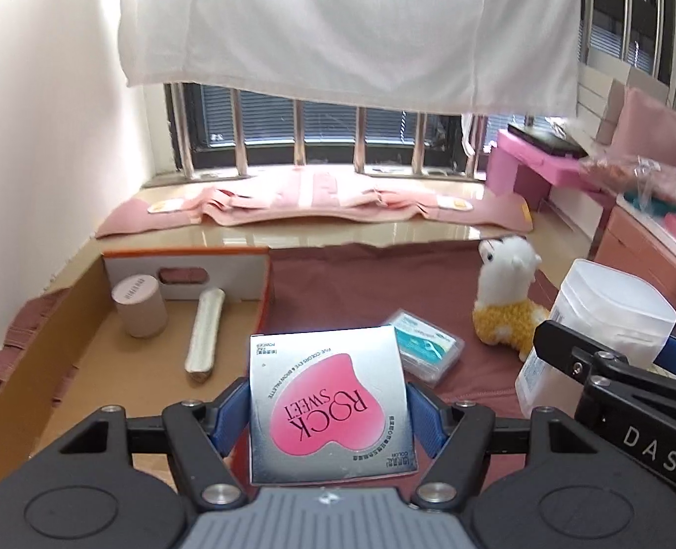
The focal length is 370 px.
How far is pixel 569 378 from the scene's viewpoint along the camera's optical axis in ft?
0.47

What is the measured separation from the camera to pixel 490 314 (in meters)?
0.36

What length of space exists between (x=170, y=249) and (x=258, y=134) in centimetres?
52.1

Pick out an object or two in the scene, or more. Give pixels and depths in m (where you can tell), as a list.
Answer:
- white towel (348,28): 0.578 m
- pale wrapped stick (206,334): 0.364 m
- white-and-yellow plush alpaca (508,299): 0.347 m
- pink heart marked ROCK SWEET (328,408): 0.132 m
- small teal-labelled clear case (425,348)
- maroon cloth (363,284): 0.460 m

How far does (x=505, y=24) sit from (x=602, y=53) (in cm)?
25.0

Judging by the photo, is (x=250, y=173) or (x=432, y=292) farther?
(x=250, y=173)

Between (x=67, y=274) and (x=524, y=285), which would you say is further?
(x=67, y=274)

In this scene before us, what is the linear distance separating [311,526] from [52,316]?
0.38m

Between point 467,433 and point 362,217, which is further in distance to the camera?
point 362,217

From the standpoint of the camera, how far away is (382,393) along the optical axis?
5.33 inches

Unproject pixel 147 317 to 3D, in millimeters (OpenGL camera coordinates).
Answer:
(-209, -45, -366)

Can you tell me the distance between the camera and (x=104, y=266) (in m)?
0.40

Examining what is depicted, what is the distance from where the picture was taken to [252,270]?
41.6 centimetres

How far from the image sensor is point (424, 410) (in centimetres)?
11.9

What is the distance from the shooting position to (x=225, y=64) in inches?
23.42

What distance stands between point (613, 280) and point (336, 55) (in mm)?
646

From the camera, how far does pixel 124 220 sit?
0.63 meters

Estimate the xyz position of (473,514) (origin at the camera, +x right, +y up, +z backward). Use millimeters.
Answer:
(23, -40, -50)
